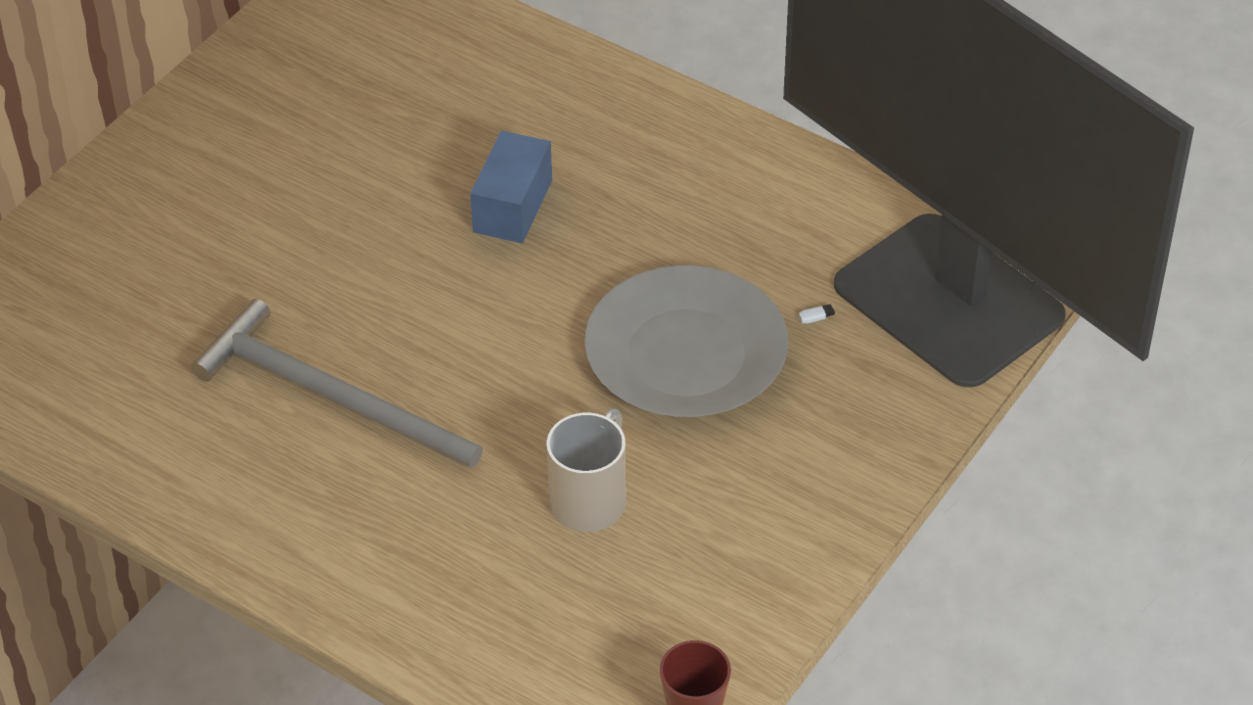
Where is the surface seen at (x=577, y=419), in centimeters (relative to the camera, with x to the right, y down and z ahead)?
(-5.1, 6.9, 286.8)

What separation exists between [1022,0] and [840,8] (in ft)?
5.854

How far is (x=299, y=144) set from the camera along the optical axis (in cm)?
326.8

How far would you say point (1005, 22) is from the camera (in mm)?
2751

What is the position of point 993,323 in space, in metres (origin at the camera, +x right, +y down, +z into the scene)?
(0.401, -0.032, 3.060)

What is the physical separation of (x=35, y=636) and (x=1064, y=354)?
155.1 centimetres

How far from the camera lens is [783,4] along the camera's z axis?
466.9cm

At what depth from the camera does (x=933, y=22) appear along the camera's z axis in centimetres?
284.2

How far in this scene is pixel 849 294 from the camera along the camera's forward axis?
3.090m

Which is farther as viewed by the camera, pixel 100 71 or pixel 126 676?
pixel 126 676

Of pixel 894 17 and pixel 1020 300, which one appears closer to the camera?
pixel 894 17

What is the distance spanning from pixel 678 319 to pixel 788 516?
0.964ft

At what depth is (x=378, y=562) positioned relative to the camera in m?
2.861

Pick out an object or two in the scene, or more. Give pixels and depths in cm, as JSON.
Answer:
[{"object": "block", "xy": [511, 186], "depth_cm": 313.1}, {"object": "mug", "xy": [587, 470], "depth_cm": 293.2}]

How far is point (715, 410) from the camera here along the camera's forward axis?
2.962 m

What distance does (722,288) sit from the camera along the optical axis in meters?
3.088

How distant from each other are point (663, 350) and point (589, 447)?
191 millimetres

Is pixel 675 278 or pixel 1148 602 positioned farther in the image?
pixel 1148 602
